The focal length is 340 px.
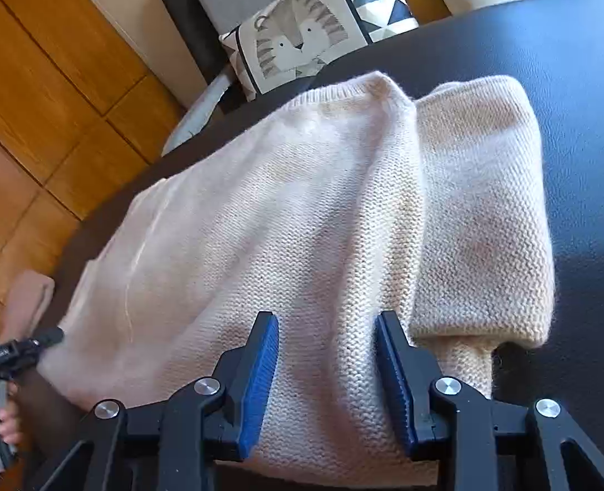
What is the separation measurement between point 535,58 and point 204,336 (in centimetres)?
29.4

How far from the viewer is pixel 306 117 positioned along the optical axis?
0.227 meters

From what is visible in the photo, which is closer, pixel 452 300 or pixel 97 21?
pixel 452 300

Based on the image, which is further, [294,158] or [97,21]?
[97,21]

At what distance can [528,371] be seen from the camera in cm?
10.0

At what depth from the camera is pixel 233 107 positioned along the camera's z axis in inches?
37.36

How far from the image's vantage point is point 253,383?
8.6 cm

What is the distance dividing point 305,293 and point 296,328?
0.61 inches

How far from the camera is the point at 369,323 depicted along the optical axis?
111 mm

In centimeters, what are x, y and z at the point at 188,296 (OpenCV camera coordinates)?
(-6.6, 3.0, 19.2)

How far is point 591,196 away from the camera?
0.116 meters

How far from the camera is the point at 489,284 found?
0.109 metres

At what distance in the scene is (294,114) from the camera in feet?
0.770

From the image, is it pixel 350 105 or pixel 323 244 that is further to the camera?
pixel 350 105

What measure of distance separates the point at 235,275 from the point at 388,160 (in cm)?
9.4

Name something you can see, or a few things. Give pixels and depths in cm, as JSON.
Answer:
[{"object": "tiger cushion", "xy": [295, 34], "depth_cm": 72.1}, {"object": "beige sweater", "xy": [485, 206], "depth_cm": 12.4}]

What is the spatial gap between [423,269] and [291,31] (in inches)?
31.48

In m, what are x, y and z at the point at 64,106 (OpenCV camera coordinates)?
(-0.868, -0.488, 0.943)
